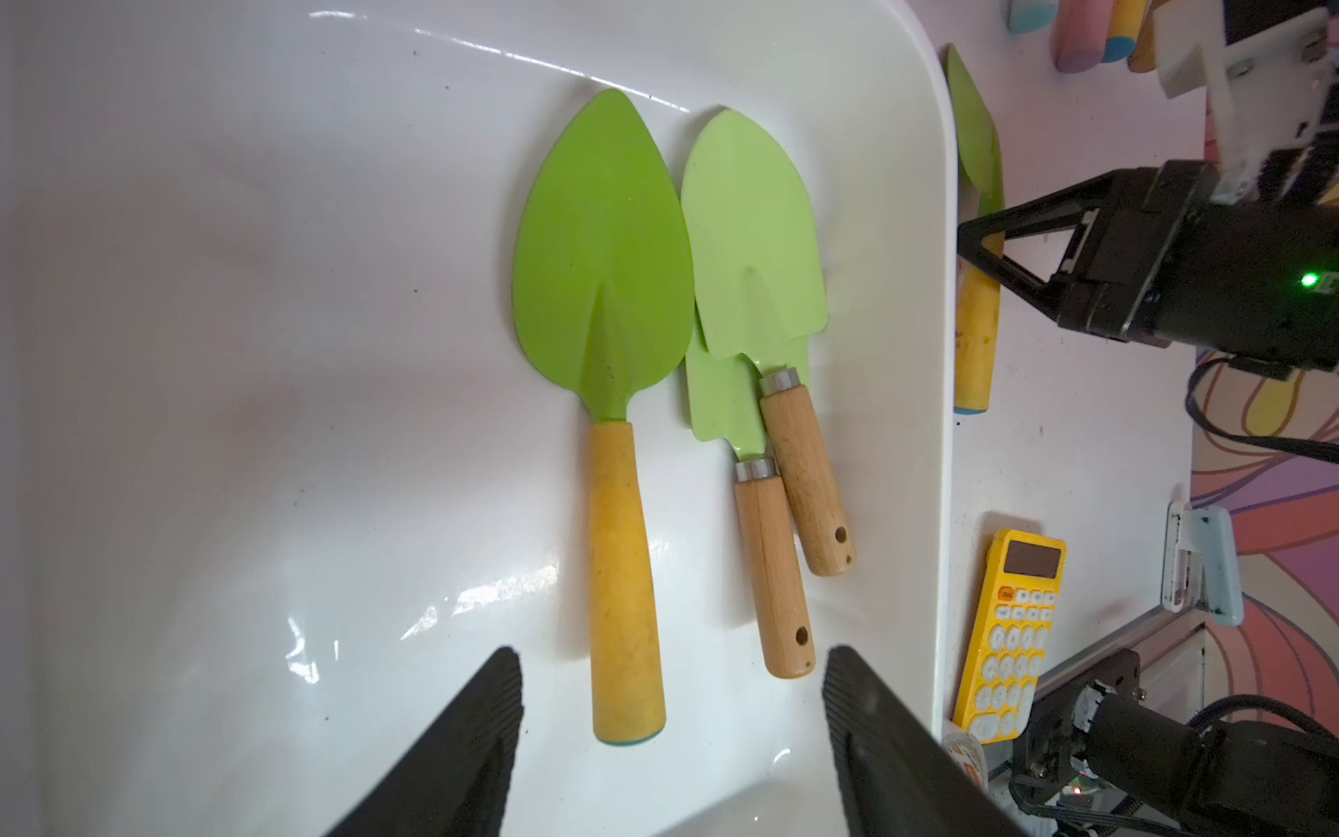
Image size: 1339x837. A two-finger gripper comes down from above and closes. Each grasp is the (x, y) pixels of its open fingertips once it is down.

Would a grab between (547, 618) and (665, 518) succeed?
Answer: Yes

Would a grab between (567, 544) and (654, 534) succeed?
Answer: Yes

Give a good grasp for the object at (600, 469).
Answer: [[556, 542], [663, 531]]

